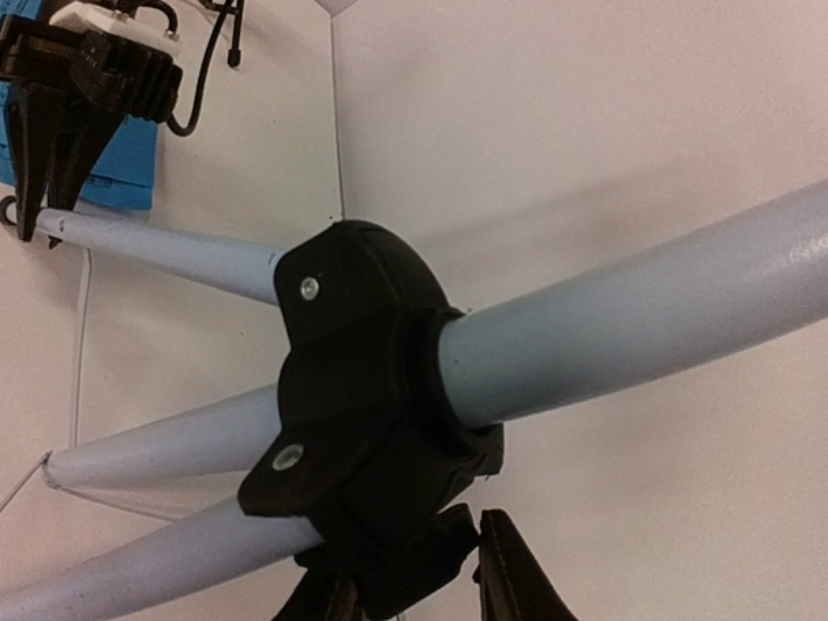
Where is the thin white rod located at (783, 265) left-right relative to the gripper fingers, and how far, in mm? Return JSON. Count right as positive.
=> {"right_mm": 45}
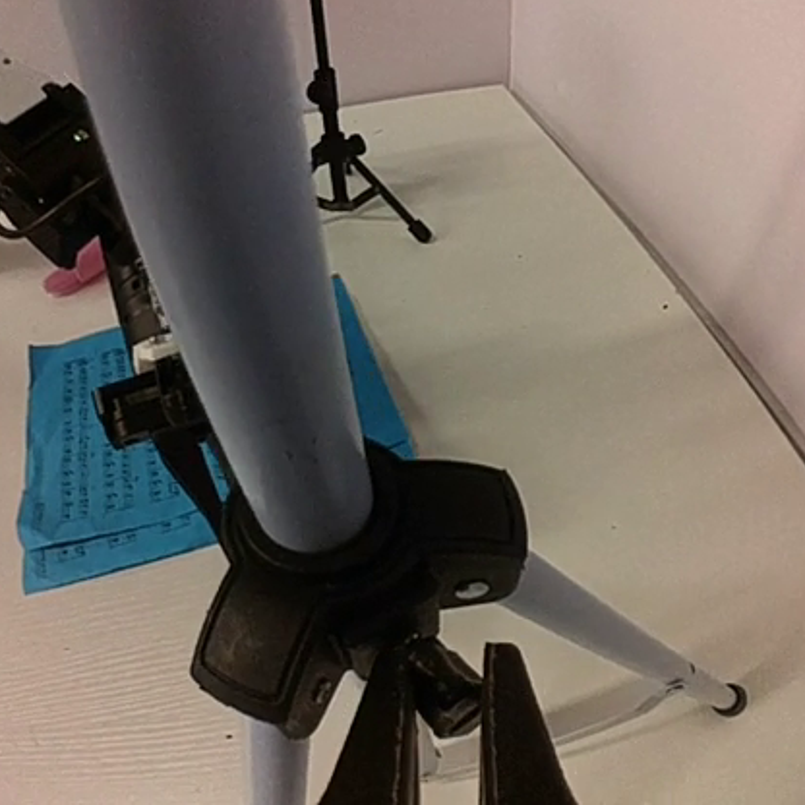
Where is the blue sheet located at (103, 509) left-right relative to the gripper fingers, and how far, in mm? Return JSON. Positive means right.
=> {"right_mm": -246}
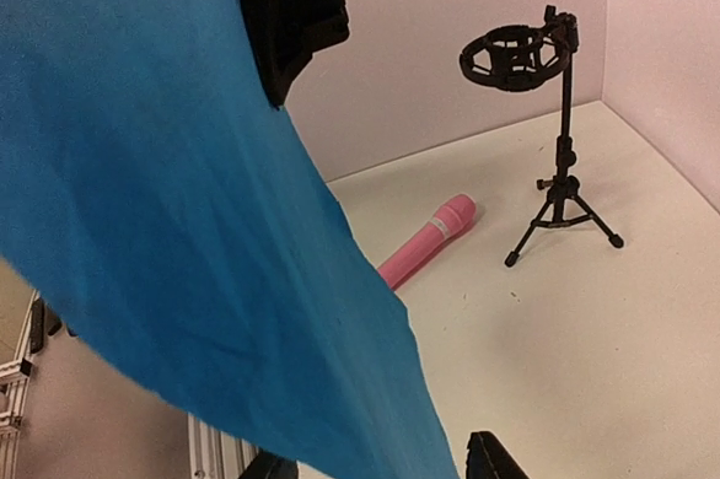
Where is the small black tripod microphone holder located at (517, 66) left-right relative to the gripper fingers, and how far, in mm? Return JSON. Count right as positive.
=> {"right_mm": 116}
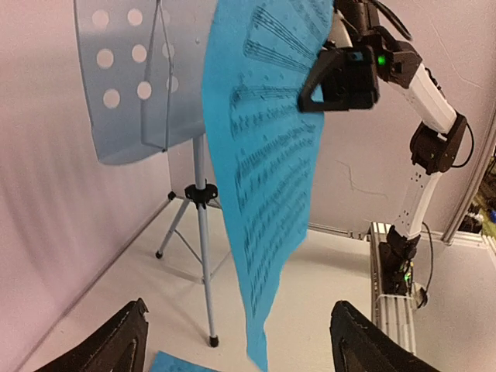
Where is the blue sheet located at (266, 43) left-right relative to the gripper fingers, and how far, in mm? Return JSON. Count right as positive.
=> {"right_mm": 14}
